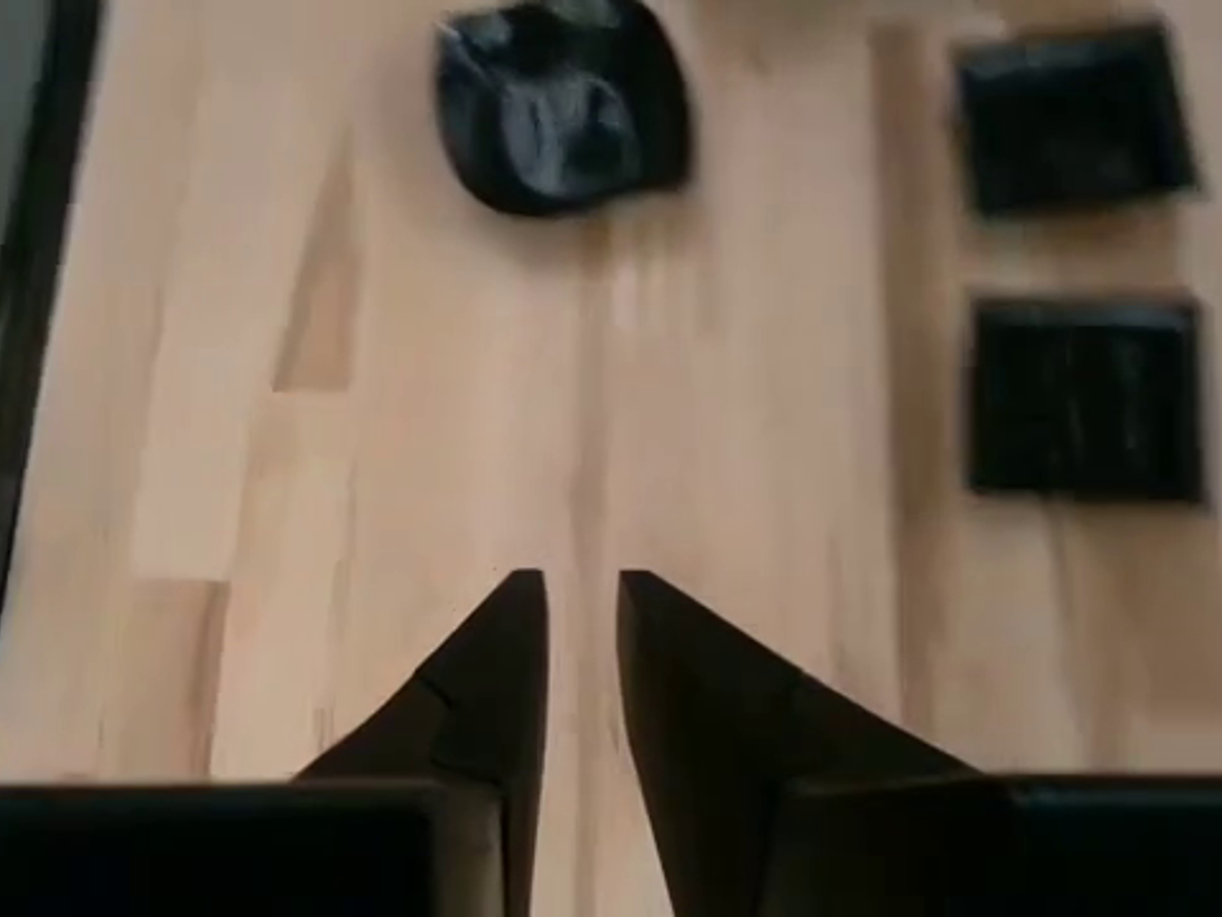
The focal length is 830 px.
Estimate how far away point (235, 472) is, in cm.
30.7
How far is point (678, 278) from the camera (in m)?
0.289
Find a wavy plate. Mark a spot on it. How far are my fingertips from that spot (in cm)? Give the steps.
Where the fingertips would meet: pixel (593, 603), depth ≈ 10.9 cm
Wavy plate: pixel (561, 110), depth ≈ 28.5 cm
Ahead = object depth − fingertip depth = 28.5 − 10.9 = 17.6 cm
Right of the fingertips ≈ 0.6 cm
Down from the fingertips ≈ -13.9 cm
Total distance = √(ahead² + right² + down²) = √(17.6² + 0.6² + (-13.9)²) = 22.4 cm
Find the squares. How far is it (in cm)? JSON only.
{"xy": [1088, 393], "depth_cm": 24.4}
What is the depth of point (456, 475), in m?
0.289
